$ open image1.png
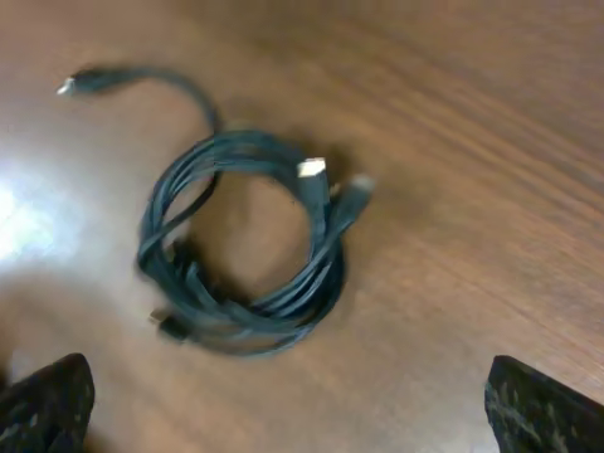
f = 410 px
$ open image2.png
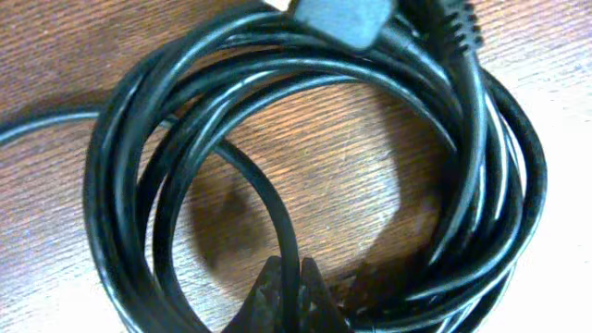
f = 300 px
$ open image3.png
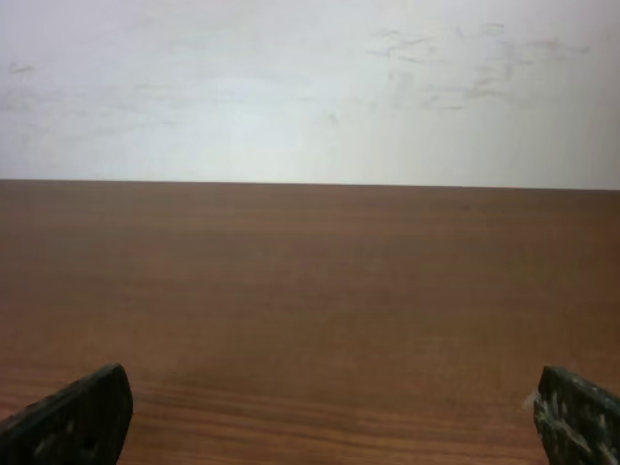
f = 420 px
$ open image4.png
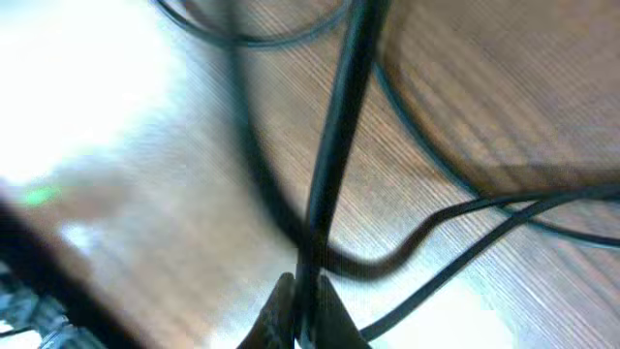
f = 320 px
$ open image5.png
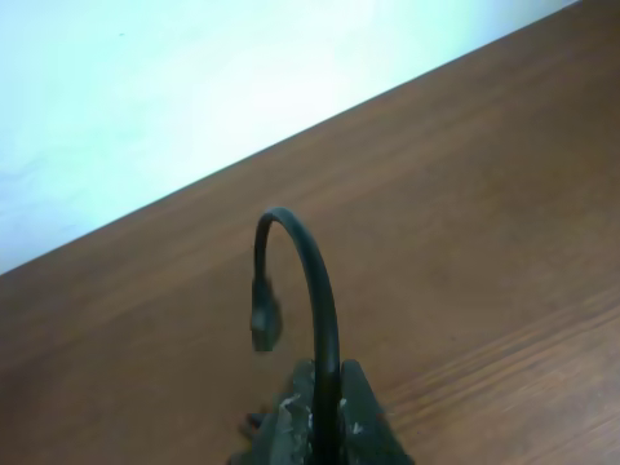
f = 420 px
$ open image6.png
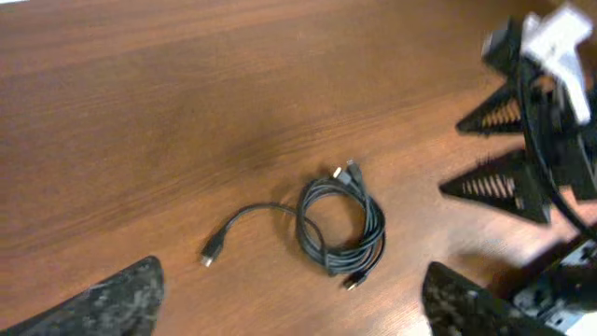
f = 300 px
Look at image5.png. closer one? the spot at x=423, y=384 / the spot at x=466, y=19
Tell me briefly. That would be the spot at x=423, y=384.
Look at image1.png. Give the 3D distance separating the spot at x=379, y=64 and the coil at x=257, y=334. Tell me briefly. About 0.199 metres apart.
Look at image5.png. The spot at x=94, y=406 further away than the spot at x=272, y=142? no
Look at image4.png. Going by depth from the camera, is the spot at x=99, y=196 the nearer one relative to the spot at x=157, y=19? no
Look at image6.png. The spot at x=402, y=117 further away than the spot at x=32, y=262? yes
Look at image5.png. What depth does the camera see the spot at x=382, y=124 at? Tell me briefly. About 0.605 metres from the camera.
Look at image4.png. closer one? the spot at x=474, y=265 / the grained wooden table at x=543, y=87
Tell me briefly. The grained wooden table at x=543, y=87 is closer.
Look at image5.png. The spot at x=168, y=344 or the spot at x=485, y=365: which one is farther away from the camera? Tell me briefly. That's the spot at x=168, y=344.
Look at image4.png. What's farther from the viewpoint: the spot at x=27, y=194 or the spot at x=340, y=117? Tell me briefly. That would be the spot at x=27, y=194.
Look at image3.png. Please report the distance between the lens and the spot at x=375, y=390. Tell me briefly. About 0.301 metres.
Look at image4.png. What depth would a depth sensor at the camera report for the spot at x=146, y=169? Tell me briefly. Approximately 0.237 metres.
